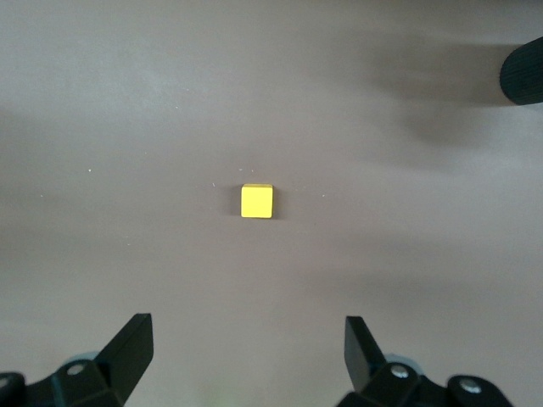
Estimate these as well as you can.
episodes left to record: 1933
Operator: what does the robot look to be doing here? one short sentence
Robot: It looks like the open gripper is lining up to pick up a small yellow cube.
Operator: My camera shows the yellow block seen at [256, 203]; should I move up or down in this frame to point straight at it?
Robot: up
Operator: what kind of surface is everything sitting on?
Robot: smooth, flat grey surface
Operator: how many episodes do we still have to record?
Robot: 1933 episodes
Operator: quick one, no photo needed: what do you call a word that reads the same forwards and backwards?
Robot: a palindrome
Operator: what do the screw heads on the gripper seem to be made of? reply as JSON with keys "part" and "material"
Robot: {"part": "screw heads", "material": "metal"}
